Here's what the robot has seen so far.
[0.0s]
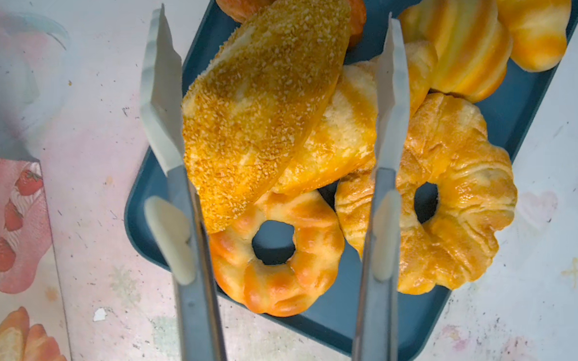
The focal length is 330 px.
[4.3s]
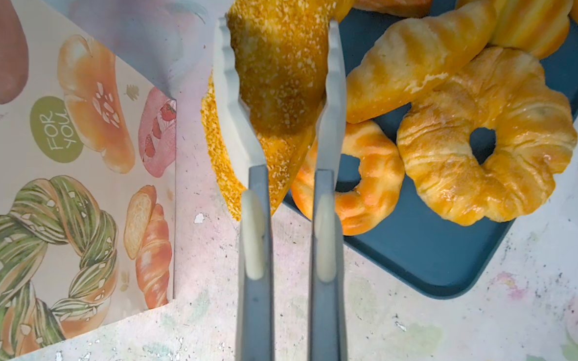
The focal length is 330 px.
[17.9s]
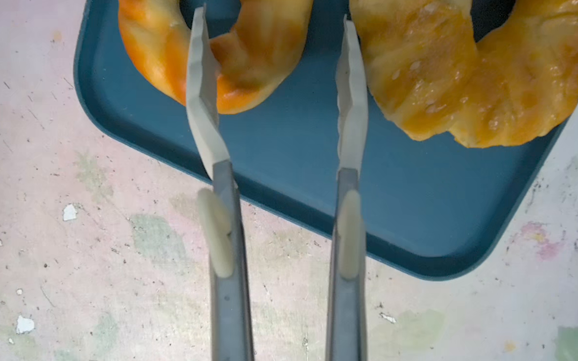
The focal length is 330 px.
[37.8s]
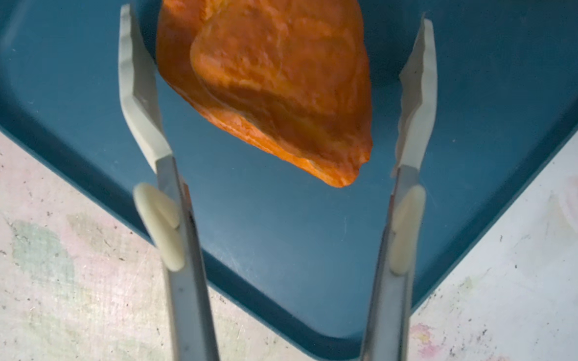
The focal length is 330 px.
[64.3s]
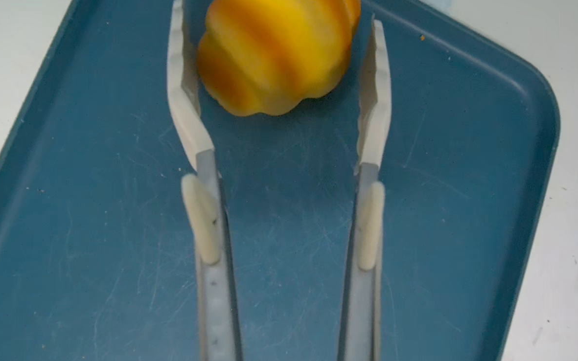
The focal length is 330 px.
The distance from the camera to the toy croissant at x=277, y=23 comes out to 144mm.
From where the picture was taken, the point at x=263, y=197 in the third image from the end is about 208mm away.
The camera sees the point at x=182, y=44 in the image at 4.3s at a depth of 387mm.
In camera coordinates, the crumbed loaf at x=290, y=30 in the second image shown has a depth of 153mm.
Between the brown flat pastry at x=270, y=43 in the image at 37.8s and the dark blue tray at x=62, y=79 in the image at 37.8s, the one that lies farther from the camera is the dark blue tray.
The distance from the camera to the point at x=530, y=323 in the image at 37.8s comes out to 223mm.
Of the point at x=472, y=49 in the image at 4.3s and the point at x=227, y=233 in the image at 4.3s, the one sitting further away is the point at x=227, y=233 in the image at 4.3s.
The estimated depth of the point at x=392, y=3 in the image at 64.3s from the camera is 201mm.
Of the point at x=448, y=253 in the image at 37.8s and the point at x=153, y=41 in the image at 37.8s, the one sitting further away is the point at x=448, y=253 in the image at 37.8s.
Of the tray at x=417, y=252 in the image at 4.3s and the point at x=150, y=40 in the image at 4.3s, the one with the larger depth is the point at x=150, y=40 in the image at 4.3s.
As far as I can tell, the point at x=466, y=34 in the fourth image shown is 184mm from the camera.
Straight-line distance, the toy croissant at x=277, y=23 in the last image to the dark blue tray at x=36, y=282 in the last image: 158mm.
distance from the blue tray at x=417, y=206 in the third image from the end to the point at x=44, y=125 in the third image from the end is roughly 248mm
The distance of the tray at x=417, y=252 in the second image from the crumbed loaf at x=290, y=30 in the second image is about 238mm.
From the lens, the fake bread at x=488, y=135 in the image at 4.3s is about 312mm away.
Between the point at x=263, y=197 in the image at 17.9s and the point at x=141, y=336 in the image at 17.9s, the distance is 136mm.
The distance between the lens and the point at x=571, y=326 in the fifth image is 206mm.
